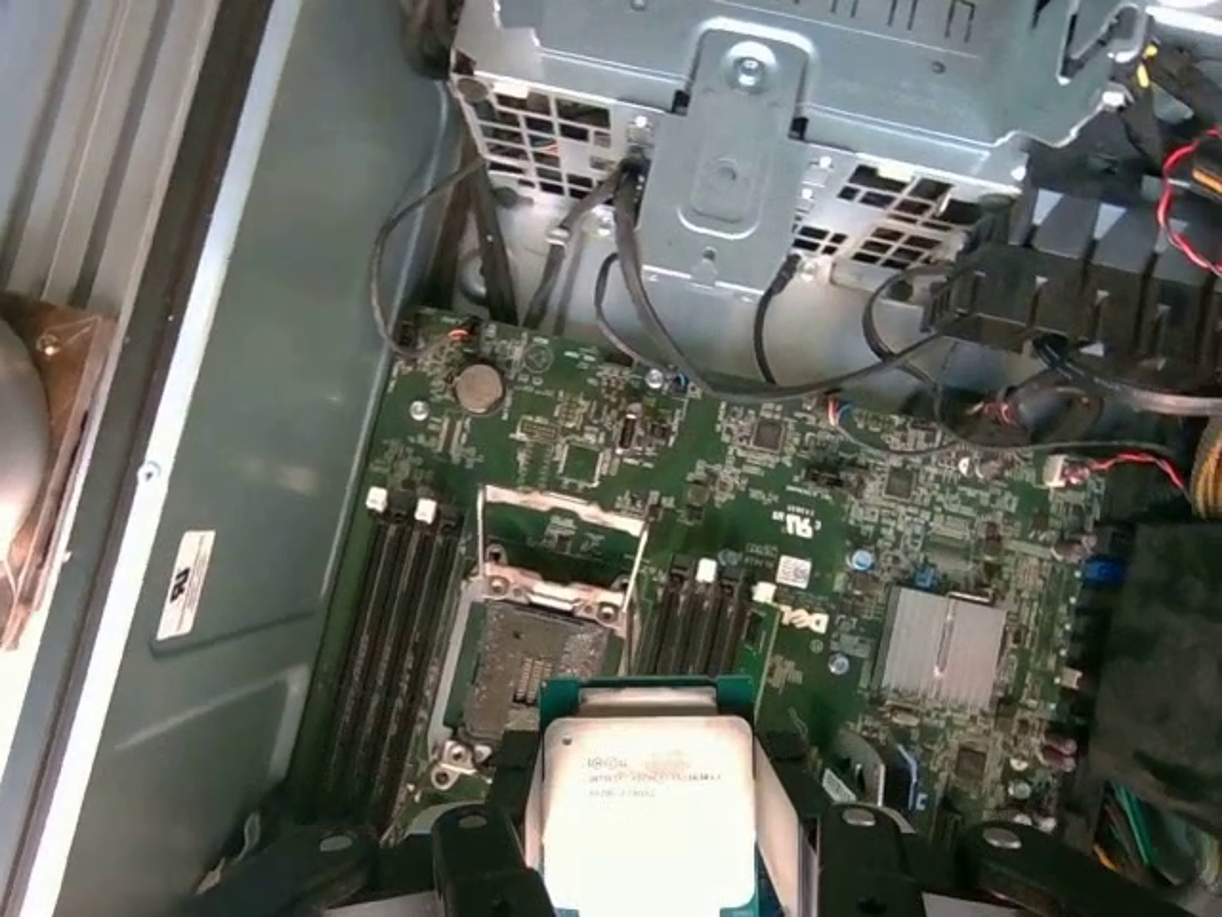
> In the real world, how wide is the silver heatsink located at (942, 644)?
47 millimetres
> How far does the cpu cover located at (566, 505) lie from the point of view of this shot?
317 millimetres
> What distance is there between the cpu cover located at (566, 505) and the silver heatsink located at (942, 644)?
162 millimetres
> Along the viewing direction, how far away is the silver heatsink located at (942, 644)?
302 millimetres
